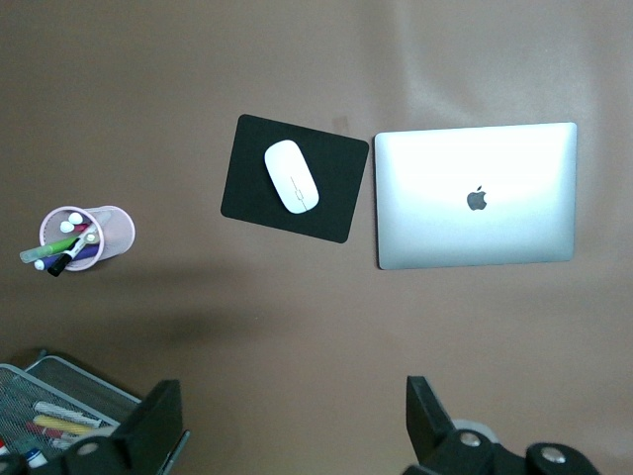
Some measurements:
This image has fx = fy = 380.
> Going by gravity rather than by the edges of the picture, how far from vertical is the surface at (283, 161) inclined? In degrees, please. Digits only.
76
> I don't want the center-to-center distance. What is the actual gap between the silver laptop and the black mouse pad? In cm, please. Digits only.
1
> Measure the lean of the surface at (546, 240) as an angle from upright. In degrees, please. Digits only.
89
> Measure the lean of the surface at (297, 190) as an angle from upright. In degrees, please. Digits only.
82
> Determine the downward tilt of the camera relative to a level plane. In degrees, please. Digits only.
83
